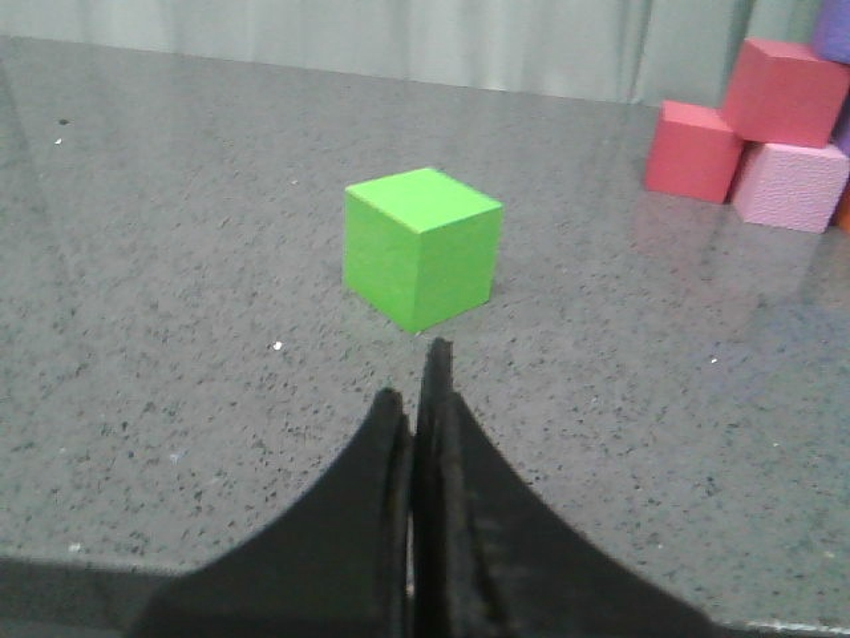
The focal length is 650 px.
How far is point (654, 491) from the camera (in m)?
0.266
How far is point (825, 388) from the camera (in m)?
0.335
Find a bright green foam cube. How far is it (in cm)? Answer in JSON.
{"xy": [420, 231], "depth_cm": 30.7}
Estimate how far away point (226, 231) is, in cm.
41.2
